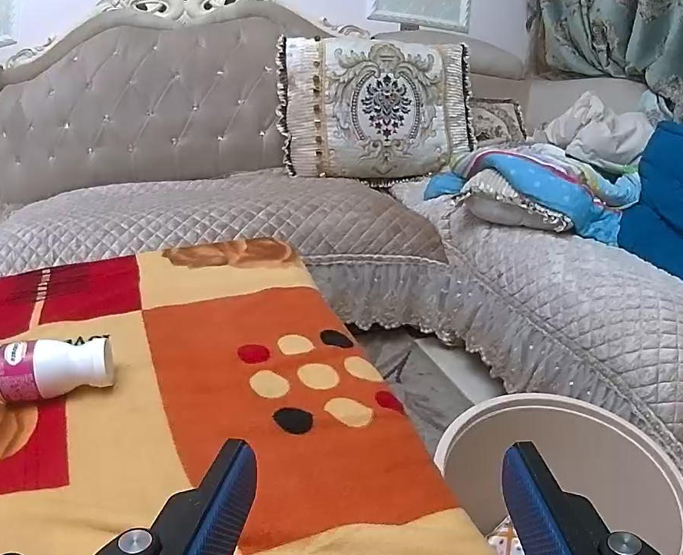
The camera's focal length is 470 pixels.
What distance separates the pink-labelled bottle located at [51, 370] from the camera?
Roughly 0.32 metres.
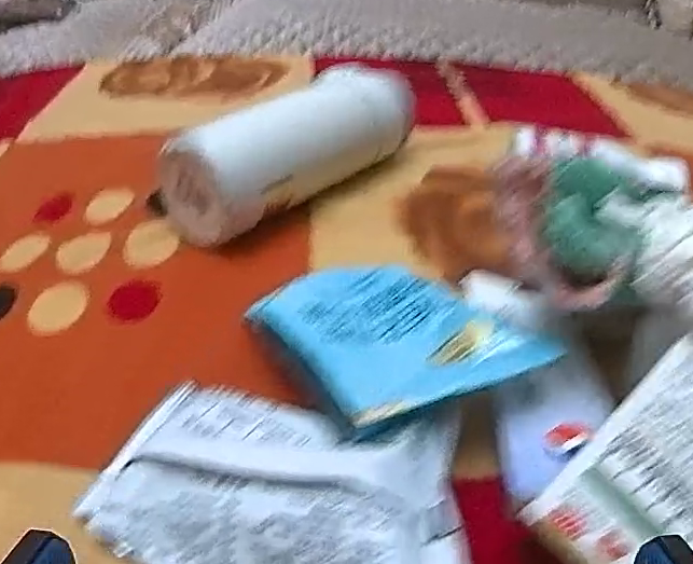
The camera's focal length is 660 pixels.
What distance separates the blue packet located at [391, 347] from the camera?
Roughly 0.24 metres.
